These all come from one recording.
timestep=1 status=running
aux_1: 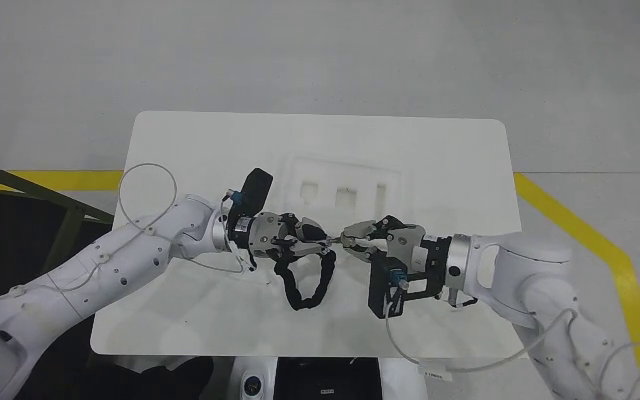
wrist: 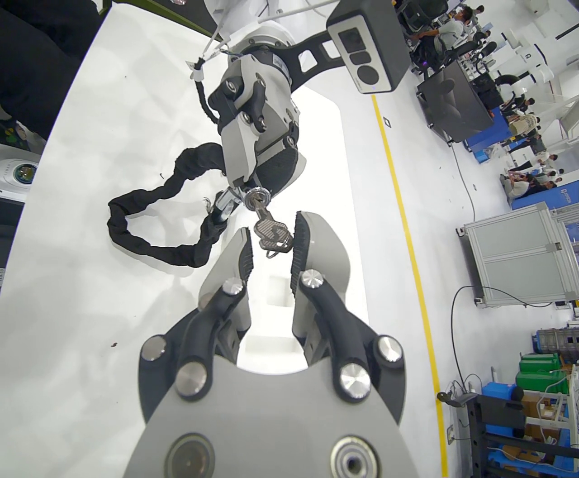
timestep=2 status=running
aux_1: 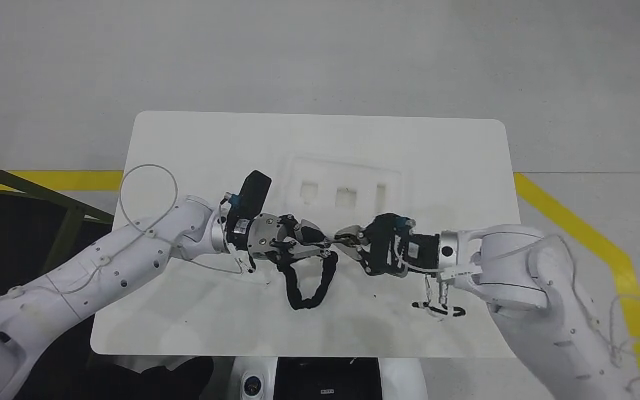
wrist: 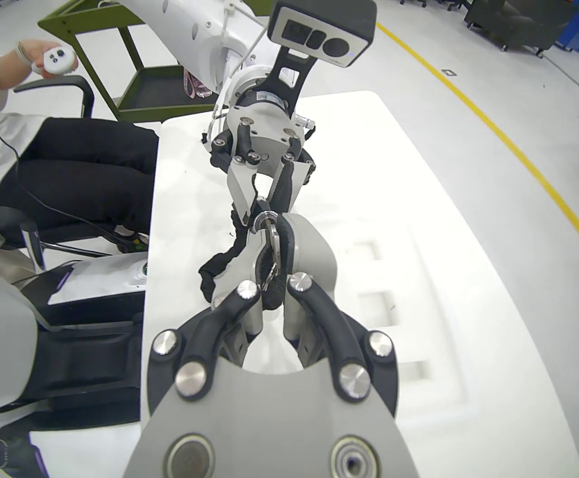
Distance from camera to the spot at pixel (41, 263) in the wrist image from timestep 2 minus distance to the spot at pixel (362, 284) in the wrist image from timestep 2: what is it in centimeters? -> Along the optical axis, the spot at pixel (41, 263) in the wrist image from timestep 2 is offset behind the spot at pixel (362, 284) in the wrist image from timestep 2 by 29.0 centimetres.
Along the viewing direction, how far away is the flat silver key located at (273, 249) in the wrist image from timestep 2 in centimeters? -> The flat silver key located at (273, 249) in the wrist image from timestep 2 lies at roughly 11.1 centimetres from the camera.
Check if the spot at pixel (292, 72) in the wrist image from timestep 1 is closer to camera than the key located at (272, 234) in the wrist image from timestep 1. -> nope
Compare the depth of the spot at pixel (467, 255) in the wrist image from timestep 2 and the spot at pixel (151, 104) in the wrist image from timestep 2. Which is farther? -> Comparing the spot at pixel (151, 104) in the wrist image from timestep 2 and the spot at pixel (467, 255) in the wrist image from timestep 2, the more distant object is the spot at pixel (151, 104) in the wrist image from timestep 2.
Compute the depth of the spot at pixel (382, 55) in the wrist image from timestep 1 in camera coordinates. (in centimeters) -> The estimated depth of the spot at pixel (382, 55) in the wrist image from timestep 1 from the camera is 14.1 centimetres.
